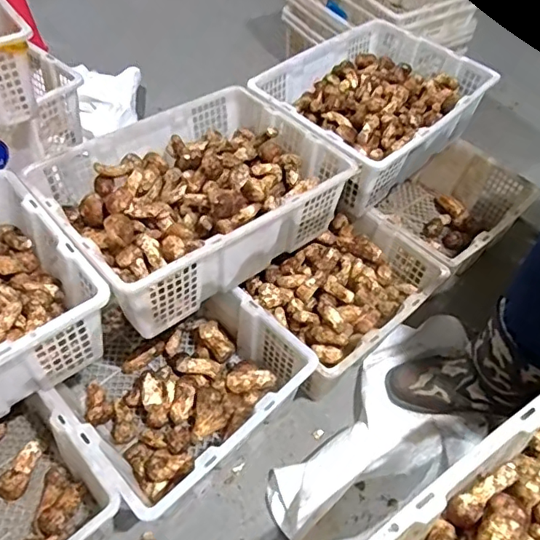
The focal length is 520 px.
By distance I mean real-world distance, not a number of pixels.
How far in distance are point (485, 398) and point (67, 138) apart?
977mm

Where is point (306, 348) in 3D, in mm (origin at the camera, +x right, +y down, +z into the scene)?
(60, 131, 864)

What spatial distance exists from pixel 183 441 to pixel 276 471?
16.7 centimetres

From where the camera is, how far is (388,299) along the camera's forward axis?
0.997 m

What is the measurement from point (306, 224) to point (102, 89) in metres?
0.922

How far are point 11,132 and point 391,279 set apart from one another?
795mm

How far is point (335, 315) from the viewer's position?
3.097 ft

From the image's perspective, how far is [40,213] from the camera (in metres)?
0.808

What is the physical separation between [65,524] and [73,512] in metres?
0.024

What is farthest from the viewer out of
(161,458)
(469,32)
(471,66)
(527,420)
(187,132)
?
(469,32)

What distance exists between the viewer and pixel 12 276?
0.828 metres

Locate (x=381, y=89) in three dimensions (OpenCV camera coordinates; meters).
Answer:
(0.243, -0.394, 1.128)

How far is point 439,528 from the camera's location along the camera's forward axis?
54.7cm

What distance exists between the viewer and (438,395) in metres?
0.936

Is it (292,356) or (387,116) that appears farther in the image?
(387,116)

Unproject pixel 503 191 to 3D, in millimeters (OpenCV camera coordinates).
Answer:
(553, -187, 1227)

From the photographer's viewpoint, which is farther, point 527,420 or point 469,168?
point 469,168

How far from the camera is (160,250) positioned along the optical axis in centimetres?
87.0

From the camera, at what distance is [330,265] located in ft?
3.424

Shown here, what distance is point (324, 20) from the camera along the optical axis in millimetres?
1495

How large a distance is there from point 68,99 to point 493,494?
101.1 centimetres

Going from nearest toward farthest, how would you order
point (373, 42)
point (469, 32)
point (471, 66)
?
point (471, 66)
point (373, 42)
point (469, 32)
